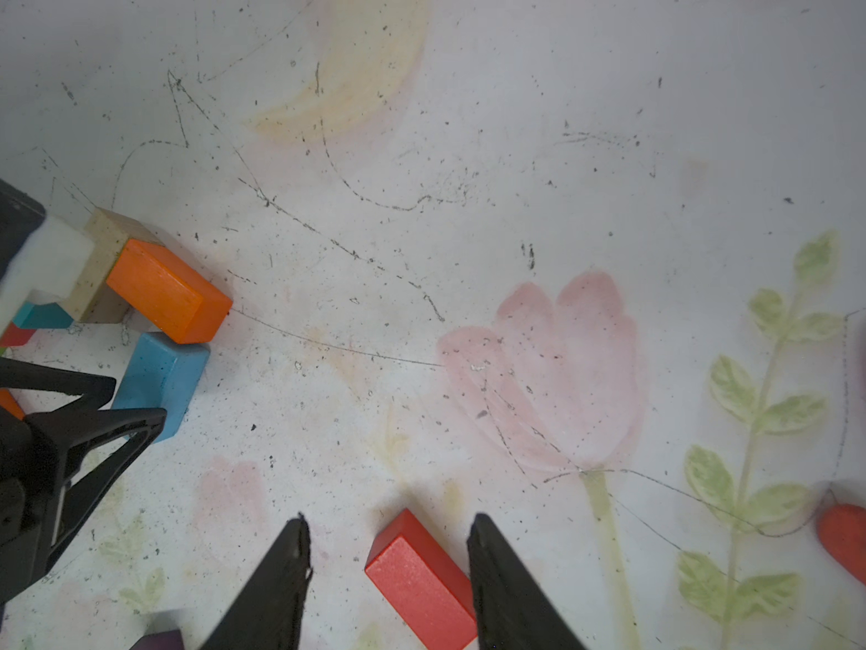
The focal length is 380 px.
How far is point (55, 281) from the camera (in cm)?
13.4
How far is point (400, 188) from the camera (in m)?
0.219
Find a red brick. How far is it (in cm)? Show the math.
Position in the image: (418, 581)
Opposite edges: (397, 610), (454, 562)
Span in the image = √((454 - 397)² + (610 - 562)²) = 75 px
Real span ≈ 3.7 cm
Depth = focal length · real span / span in the image = 380 · 3.7 / 75 = 18.7 cm
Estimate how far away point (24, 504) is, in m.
0.120
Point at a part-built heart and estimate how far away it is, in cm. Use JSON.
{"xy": [168, 292], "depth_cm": 21.2}
